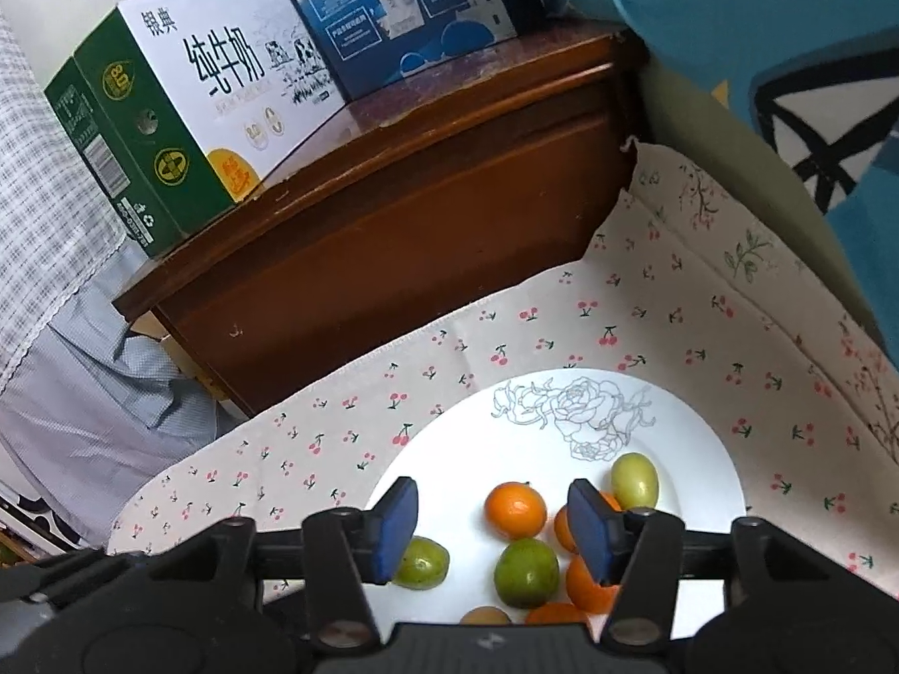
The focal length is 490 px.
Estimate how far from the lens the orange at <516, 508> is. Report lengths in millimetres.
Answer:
224 mm
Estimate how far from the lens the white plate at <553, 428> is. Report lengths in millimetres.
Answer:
281 mm
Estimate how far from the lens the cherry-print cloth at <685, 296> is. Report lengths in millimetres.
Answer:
290 mm
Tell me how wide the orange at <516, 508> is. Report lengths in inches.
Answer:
1.2 in
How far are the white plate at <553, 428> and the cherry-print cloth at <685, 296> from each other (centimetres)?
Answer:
11.8 cm
